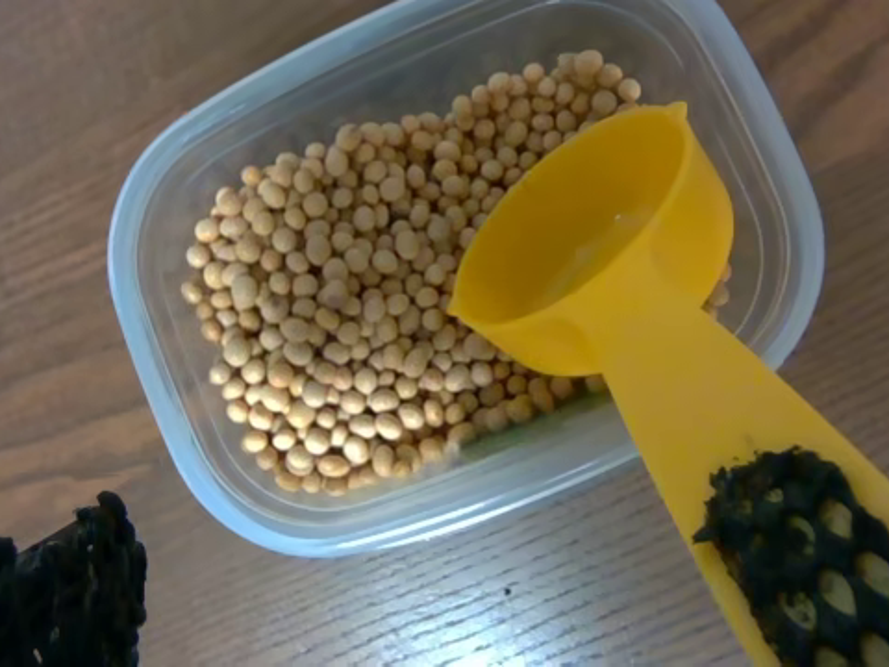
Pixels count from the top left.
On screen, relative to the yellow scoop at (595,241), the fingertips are lower.
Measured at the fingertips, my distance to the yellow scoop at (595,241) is 8.2cm.
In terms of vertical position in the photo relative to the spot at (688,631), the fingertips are further up.
